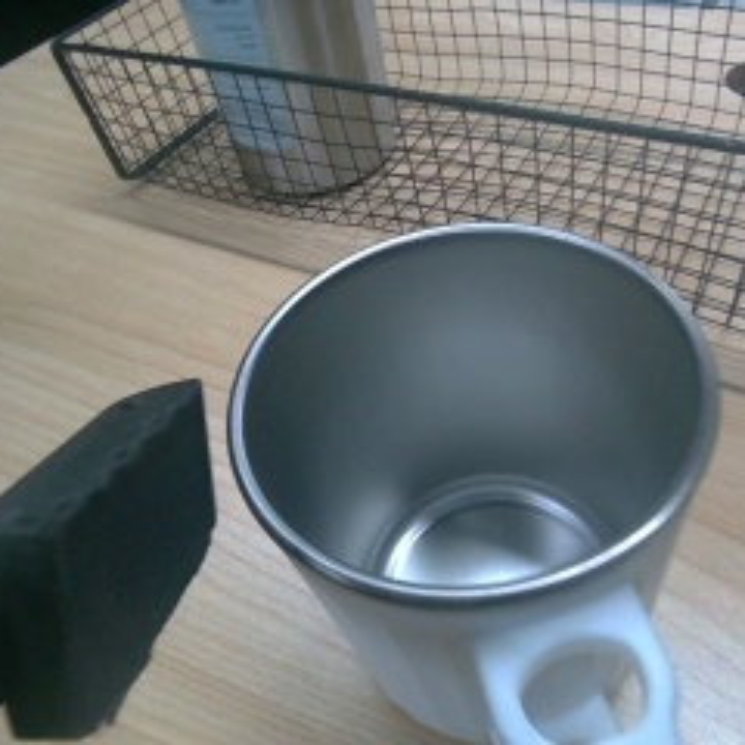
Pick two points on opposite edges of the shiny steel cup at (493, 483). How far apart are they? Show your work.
Physical span ≈ 7.5 cm
Endpoints: (231, 449), (683, 508)
Span in the image = √((683 − 231)² + (508 − 449)²) = 456 px
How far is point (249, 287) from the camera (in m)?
0.307
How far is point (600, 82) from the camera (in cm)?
39.0
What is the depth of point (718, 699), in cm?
17.6
